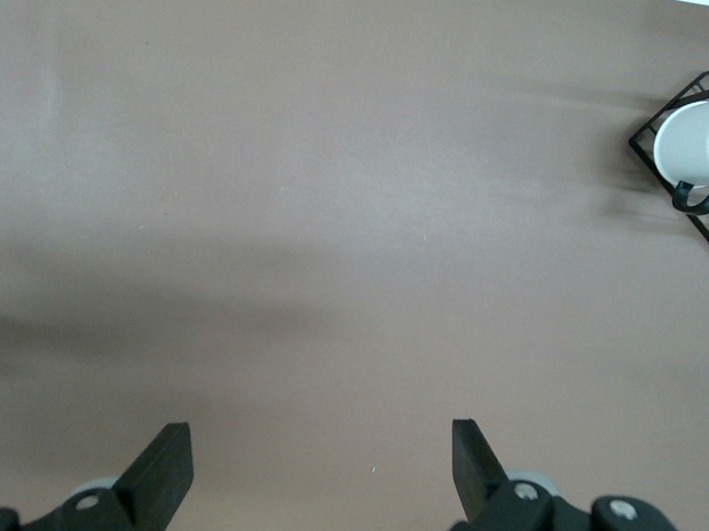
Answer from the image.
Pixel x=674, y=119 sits 0.48 m from the camera.
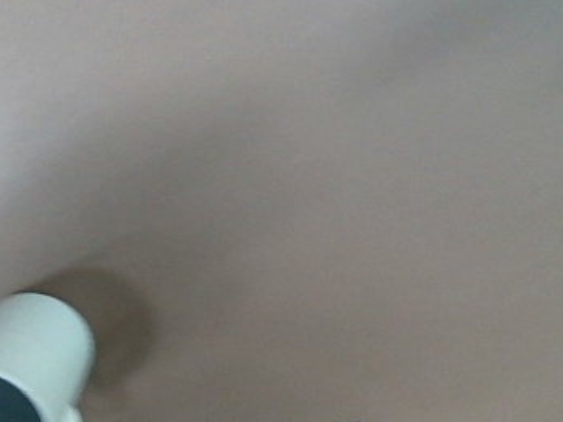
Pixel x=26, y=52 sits 0.34 m from the camera.
